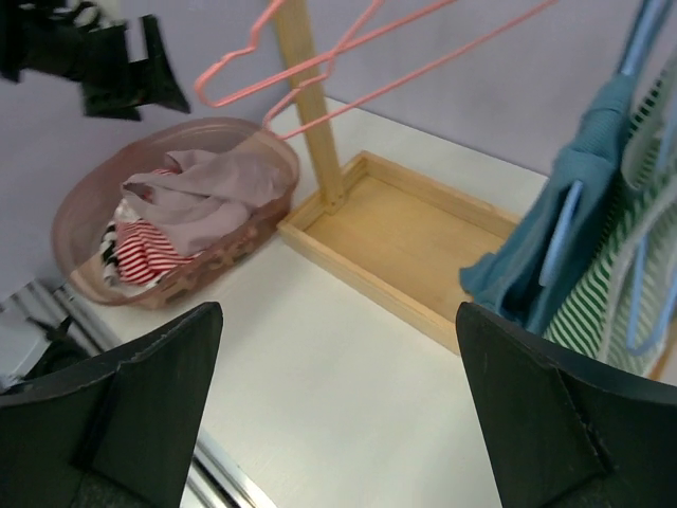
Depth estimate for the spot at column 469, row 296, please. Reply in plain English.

The spot at column 469, row 296 has a depth from the camera of 63.0 cm.

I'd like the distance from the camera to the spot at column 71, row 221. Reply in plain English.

The picture puts the spot at column 71, row 221 at a depth of 72.6 cm.

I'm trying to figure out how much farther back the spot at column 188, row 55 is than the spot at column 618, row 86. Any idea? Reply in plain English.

Measured from the camera, the spot at column 188, row 55 sits behind the spot at column 618, row 86 by 59.5 cm.

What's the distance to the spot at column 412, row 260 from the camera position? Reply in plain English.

Seen from the camera, the spot at column 412, row 260 lies at a depth of 68.7 cm.

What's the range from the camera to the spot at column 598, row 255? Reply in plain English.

From the lens, the spot at column 598, row 255 is about 30.1 cm away.

